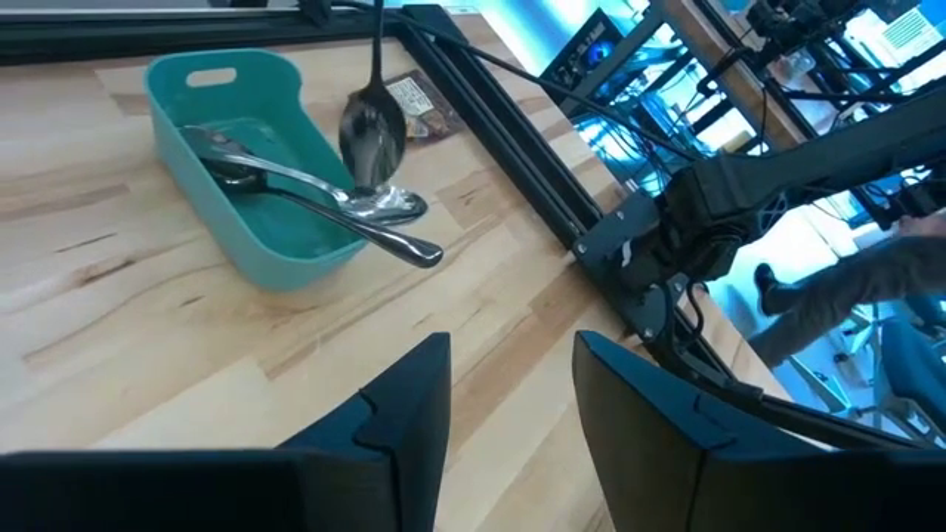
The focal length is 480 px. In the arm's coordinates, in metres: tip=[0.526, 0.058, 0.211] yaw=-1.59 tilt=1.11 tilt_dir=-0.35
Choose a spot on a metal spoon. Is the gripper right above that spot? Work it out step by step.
Metal spoon: at (392, 209)
Spot straight below the gripper: (277, 514)
Offset right in the picture ≈ 0.010 m
Offset up in the picture ≈ 0.164 m
Picture right, in the arm's axes = (cos(yaw), sin(yaw)) = (cos(-1.59), sin(-1.59)) = (-0.019, -1.000)
Picture up, in the arm's axes = (-sin(yaw), cos(yaw)) = (1.000, -0.019)
Move = offset right · picture right + offset up · picture up = 0.010 · (-0.019, -1.000) + 0.164 · (1.000, -0.019) = (0.164, -0.013) m
Goal = tip + move = (0.526, 0.058) + (0.164, -0.013) = (0.690, 0.045) m
Distance to move = √(0.164² + (-0.013)²) = 0.165 m
Lined up (within 0.02 m)? 0.165 ≥ 0.02, so no
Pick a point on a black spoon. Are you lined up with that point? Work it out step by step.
Black spoon: at (241, 179)
Spot straight below the gripper: (277, 514)
Offset right in the picture ≈ -0.078 m
Offset up in the picture ≈ 0.186 m
Picture right, in the arm's axes = (cos(yaw), sin(yaw)) = (cos(-1.59), sin(-1.59)) = (-0.019, -1.000)
Picture up, in the arm's axes = (-sin(yaw), cos(yaw)) = (1.000, -0.019)
Move = offset right · picture right + offset up · picture up = -0.078 · (-0.019, -1.000) + 0.186 · (1.000, -0.019) = (0.187, 0.074) m
Goal = tip + move = (0.526, 0.058) + (0.187, 0.074) = (0.713, 0.132) m
Distance to move = √(0.187² + 0.074²) = 0.201 m
Lined up (within 0.02 m)? 0.201 ≥ 0.02, so no
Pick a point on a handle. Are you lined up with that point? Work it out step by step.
Handle: at (419, 251)
Spot straight below the gripper: (277, 514)
Offset right in the picture ≈ 0.027 m
Offset up in the picture ≈ 0.130 m
Picture right, in the arm's axes = (cos(yaw), sin(yaw)) = (cos(-1.59), sin(-1.59)) = (-0.019, -1.000)
Picture up, in the arm's axes = (-sin(yaw), cos(yaw)) = (1.000, -0.019)
Move = offset right · picture right + offset up · picture up = 0.027 · (-0.019, -1.000) + 0.130 · (1.000, -0.019) = (0.129, -0.029) m
Goal = tip + move = (0.526, 0.058) + (0.129, -0.029) = (0.655, 0.029) m
Distance to move = √(0.129² + (-0.029)²) = 0.132 m
Lined up (within 0.02 m)? 0.132 ≥ 0.02, so no
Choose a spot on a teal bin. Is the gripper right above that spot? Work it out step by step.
Teal bin: at (228, 89)
Spot straight below the gripper: (277, 514)
Offset right in the picture ≈ -0.107 m
Offset up in the picture ≈ 0.246 m
Picture right, in the arm's axes = (cos(yaw), sin(yaw)) = (cos(-1.59), sin(-1.59)) = (-0.019, -1.000)
Picture up, in the arm's axes = (-sin(yaw), cos(yaw)) = (1.000, -0.019)
Move = offset right · picture right + offset up · picture up = -0.107 · (-0.019, -1.000) + 0.246 · (1.000, -0.019) = (0.248, 0.102) m
Goal = tip + move = (0.526, 0.058) + (0.248, 0.102) = (0.774, 0.160) m
Distance to move = √(0.248² + 0.102²) = 0.268 m
Lined up (within 0.02 m)? 0.268 ≥ 0.02, so no
